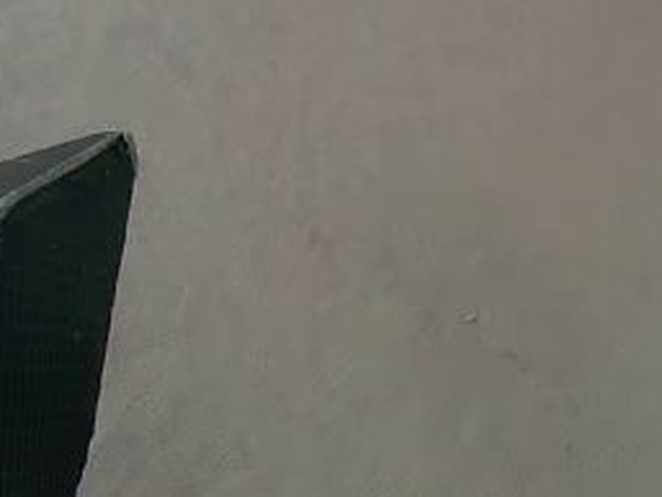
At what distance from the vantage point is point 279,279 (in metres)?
0.149

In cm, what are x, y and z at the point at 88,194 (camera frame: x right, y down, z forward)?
(-2.1, -0.5, 9.2)

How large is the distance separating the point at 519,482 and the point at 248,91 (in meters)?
0.074

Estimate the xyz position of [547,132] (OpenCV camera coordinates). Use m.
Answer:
(0.037, -0.020, 0.170)

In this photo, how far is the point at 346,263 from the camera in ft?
0.499

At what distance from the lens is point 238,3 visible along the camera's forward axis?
17.5 cm

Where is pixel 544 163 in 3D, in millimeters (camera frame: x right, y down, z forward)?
(36, -14, 167)

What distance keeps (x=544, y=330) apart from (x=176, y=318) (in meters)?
0.053

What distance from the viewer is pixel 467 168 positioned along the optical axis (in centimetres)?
16.4

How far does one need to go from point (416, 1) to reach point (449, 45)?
0.038ft

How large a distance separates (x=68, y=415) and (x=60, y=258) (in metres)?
0.013

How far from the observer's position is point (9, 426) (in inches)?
3.02

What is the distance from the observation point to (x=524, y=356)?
14.8cm

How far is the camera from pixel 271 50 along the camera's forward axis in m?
0.171

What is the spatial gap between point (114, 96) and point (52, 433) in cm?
8.6

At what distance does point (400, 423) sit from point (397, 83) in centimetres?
6.0

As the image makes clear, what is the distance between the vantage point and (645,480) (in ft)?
0.461

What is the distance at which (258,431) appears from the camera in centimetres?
13.8
